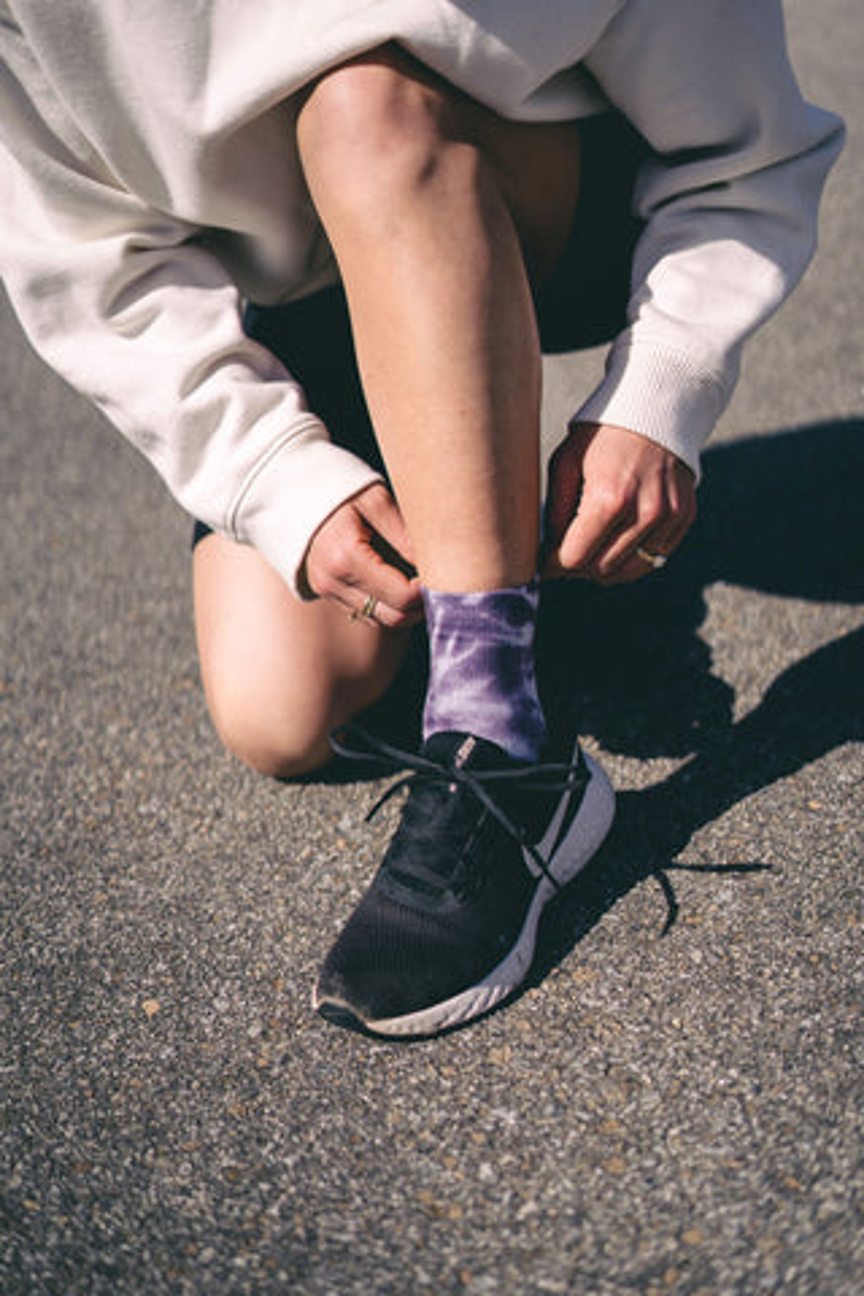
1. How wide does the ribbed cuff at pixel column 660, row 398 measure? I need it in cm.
8.3
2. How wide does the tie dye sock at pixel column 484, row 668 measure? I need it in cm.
6.9
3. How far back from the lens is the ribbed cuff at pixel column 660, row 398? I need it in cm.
123.2
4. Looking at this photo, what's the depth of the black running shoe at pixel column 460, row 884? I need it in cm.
118.7
